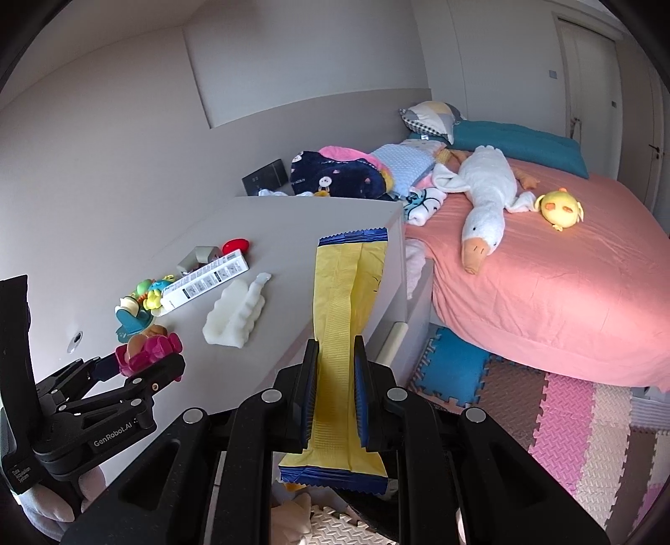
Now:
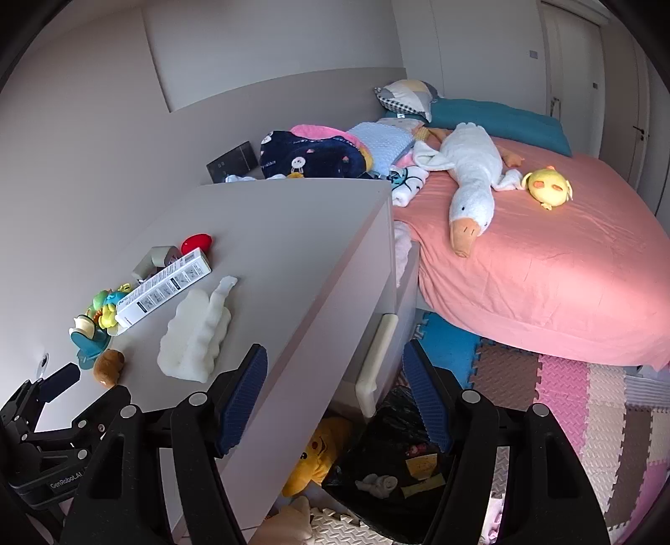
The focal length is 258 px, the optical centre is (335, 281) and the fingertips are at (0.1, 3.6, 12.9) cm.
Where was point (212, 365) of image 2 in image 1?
[247, 336]
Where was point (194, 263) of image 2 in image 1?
[235, 261]
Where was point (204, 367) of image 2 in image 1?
[242, 335]
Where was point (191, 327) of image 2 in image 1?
[234, 306]
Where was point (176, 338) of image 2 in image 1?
[220, 314]
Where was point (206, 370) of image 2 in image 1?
[243, 339]
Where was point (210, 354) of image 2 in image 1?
[247, 327]
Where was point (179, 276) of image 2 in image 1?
[221, 271]
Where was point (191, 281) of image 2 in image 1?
[231, 275]
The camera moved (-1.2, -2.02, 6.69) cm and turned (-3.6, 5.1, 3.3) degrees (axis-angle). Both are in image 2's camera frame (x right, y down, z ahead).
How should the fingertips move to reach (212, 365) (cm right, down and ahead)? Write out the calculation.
Same point in image 1: (247, 336)
Lens distortion: too large to triangulate
Depth ≈ 18.3 cm
Right of the camera ≈ -9.8 cm
Down from the camera ≈ 6.8 cm
Offset = (right, down, depth) - fingertips = (-9.8, 6.8, 18.3) - (0.1, 3.6, 12.9) = (-9.9, 3.2, 5.4) cm
Between the fingers? no
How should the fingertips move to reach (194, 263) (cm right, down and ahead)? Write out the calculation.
Same point in image 1: (235, 261)
Lens distortion: too large to triangulate
Depth ≈ 26.7 cm
Right of the camera ≈ -16.4 cm
Down from the camera ≈ -2.1 cm
Offset = (right, down, depth) - fingertips = (-16.4, -2.1, 26.7) - (0.1, 3.6, 12.9) = (-16.5, -5.7, 13.8) cm
Between the fingers? no
